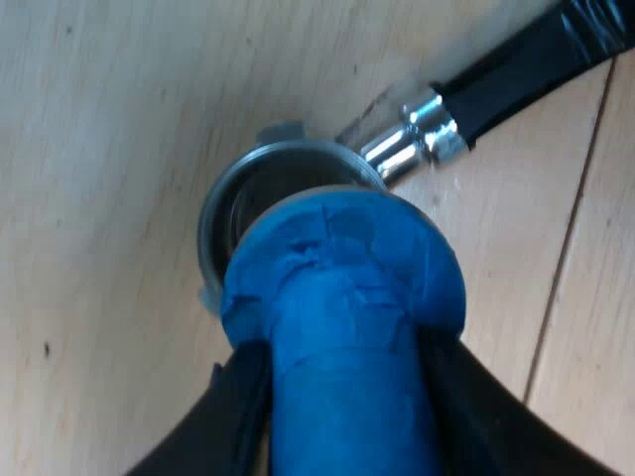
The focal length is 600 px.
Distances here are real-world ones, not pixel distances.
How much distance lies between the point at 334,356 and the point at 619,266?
0.546ft

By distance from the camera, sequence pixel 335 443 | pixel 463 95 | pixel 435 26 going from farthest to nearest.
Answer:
pixel 435 26, pixel 463 95, pixel 335 443

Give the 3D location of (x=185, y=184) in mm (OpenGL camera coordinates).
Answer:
(-49, 24, -209)

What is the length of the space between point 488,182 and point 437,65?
0.045m

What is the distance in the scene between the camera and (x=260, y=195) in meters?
0.184

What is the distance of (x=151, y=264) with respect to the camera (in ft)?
0.695

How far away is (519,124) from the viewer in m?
0.213

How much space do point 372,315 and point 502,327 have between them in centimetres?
13.5

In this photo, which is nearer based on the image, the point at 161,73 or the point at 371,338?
the point at 371,338

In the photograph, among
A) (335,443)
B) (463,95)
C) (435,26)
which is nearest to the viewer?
(335,443)

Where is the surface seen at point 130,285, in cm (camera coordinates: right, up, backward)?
(-6.9, -1.1, -21.2)

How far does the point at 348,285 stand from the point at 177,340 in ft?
0.415

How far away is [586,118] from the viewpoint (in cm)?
21.4

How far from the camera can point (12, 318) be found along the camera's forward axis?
21.1 cm

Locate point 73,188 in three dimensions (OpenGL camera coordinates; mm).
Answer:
(-86, 22, -207)

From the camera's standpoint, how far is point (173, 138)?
20.7 cm

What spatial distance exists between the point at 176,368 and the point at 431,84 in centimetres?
13.2

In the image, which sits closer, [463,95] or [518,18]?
[463,95]

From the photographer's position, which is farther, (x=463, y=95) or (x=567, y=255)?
(x=567, y=255)

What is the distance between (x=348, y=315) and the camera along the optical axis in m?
0.101

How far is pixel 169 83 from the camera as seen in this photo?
0.204 metres

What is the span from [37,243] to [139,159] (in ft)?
0.150

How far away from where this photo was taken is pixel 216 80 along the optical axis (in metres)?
0.205
